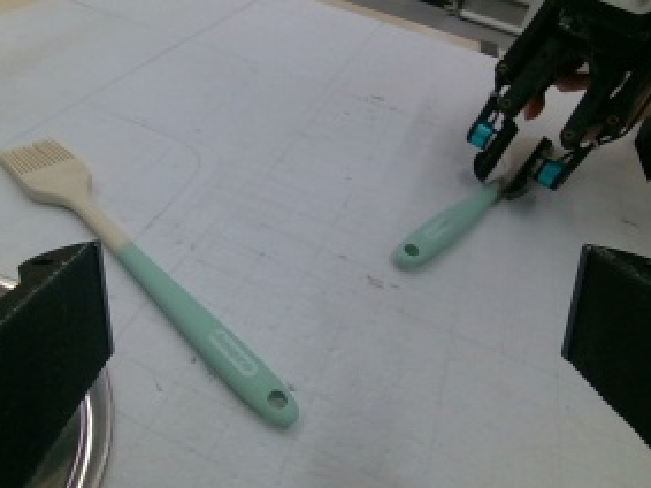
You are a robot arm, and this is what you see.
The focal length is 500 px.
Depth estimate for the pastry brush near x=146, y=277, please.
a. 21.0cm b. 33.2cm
a. 21.0cm
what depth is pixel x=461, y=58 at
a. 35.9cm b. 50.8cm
b. 50.8cm
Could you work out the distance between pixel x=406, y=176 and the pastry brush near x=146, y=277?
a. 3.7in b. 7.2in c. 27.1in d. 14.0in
b. 7.2in
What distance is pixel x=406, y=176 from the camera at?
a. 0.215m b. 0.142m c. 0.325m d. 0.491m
c. 0.325m
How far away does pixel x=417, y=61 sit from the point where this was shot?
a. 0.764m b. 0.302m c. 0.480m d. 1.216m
c. 0.480m
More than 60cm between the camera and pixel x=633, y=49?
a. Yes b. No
b. No
